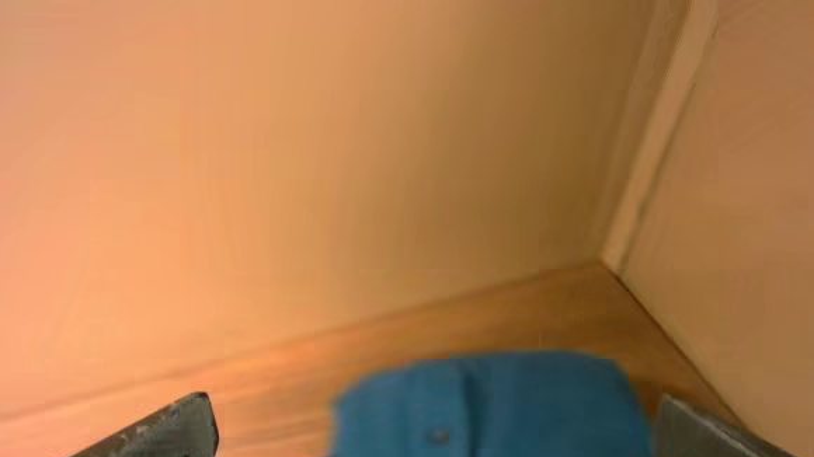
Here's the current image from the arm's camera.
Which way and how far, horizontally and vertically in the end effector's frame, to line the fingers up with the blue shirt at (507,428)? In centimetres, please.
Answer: Right 5.8 cm / down 26.7 cm.
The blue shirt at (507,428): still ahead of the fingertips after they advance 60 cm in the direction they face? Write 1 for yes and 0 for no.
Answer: 0
